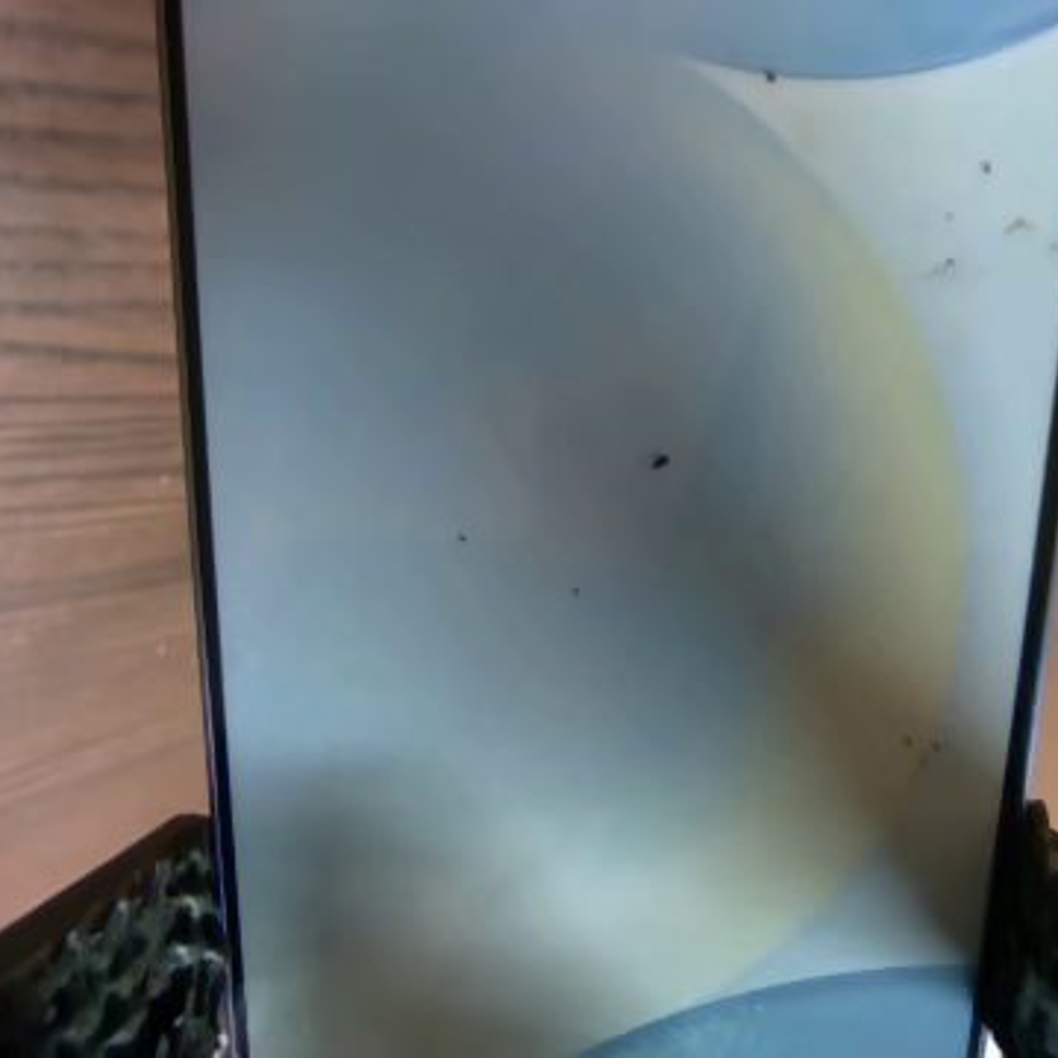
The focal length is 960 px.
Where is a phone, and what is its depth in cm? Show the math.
Position in the image: (636, 260)
Endpoints: (195, 529), (1056, 529)
Apparent span = 1056 - 195 = 861 px
Actual span ≈ 7.3 cm
Depth = focal length * actual span / apparent span = 960 * 7.3 / 861 = 8.1 cm
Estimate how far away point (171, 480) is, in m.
0.19
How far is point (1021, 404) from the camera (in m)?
0.08
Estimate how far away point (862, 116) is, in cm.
7.2
